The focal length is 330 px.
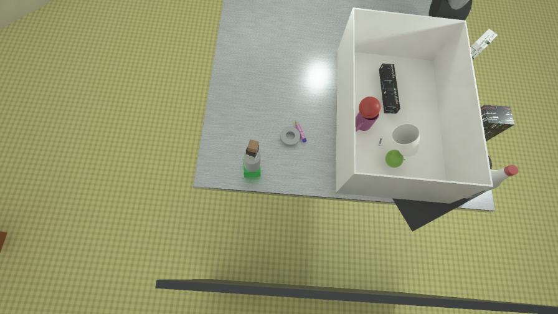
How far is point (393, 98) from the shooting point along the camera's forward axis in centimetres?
121.3

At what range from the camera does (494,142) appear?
224.4 centimetres

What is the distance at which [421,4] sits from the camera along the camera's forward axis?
4.742 ft

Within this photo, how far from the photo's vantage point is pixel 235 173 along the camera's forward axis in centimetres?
111.3

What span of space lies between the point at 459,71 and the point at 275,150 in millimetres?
699

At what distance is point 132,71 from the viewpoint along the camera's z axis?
88.13 inches

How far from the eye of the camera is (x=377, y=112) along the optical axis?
1.082 metres

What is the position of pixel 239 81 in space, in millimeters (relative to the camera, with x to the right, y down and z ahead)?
(-151, -288, 1241)

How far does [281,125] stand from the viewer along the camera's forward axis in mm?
1188

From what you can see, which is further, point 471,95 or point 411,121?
point 411,121

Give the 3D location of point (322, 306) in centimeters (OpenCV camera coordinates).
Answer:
(24.3, 83.0, 180.4)

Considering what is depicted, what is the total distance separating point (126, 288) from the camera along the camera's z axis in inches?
69.57

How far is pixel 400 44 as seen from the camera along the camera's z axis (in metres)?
1.262

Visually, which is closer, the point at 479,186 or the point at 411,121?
the point at 479,186

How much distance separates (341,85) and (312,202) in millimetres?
985

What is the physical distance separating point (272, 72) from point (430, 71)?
2.090ft

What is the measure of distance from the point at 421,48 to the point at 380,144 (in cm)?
43.8

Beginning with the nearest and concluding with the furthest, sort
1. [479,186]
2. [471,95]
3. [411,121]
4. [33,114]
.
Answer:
[479,186] < [471,95] < [411,121] < [33,114]

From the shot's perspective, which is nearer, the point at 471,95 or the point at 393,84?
the point at 471,95

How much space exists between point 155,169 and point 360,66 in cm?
137.2

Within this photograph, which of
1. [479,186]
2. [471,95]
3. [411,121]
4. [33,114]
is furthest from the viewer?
[33,114]

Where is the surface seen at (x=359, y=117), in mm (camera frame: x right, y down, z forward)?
(285, -140, 1150)

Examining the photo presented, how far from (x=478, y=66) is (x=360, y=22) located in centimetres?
178.2
